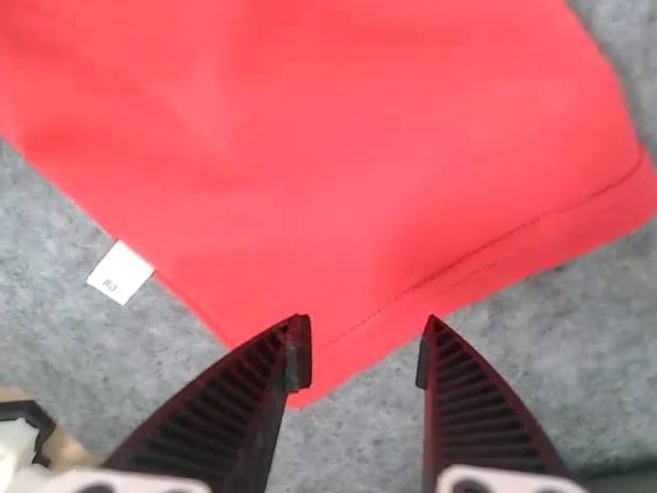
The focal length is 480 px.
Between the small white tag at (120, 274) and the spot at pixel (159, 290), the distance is 1.5 centimetres.
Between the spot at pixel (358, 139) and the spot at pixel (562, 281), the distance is 9.1 centimetres.
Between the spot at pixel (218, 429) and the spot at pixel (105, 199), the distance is 11.1 centimetres.
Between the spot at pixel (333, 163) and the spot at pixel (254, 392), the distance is 8.6 centimetres.
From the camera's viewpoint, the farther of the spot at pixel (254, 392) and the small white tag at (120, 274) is the small white tag at (120, 274).
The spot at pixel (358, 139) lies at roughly 15.7 centimetres from the camera.
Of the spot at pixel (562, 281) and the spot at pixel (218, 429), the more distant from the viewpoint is the spot at pixel (562, 281).
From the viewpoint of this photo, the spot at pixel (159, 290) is 18.5 centimetres away.
